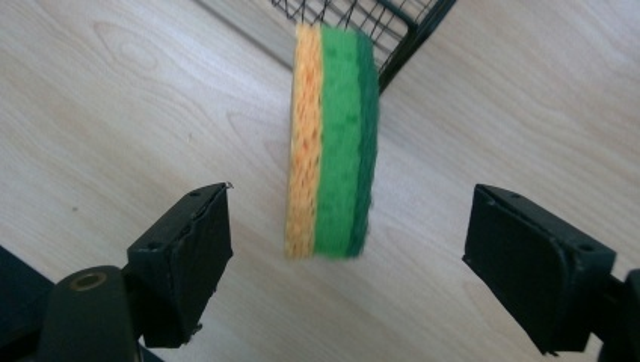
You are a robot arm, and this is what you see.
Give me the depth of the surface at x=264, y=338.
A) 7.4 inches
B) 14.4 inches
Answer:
A) 7.4 inches
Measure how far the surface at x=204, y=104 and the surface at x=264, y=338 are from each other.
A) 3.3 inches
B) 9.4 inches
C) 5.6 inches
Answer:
C) 5.6 inches
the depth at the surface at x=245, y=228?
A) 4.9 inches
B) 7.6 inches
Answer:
B) 7.6 inches
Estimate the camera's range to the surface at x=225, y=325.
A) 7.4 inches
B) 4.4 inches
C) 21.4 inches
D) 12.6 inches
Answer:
A) 7.4 inches
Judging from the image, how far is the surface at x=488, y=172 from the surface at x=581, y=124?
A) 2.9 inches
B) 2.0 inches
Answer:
A) 2.9 inches
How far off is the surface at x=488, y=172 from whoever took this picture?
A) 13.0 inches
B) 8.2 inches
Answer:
B) 8.2 inches
